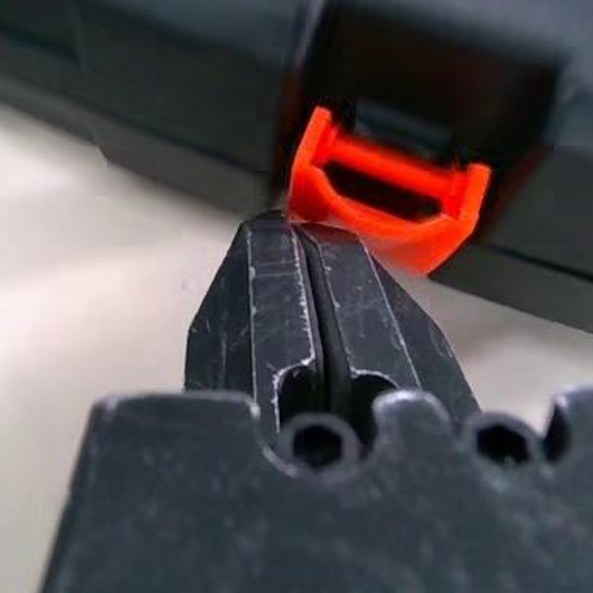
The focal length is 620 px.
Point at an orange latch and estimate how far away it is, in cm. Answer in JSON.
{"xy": [419, 244], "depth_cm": 9.2}
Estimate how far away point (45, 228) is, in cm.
13.6
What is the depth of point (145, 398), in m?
0.054
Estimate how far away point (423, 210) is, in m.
0.094
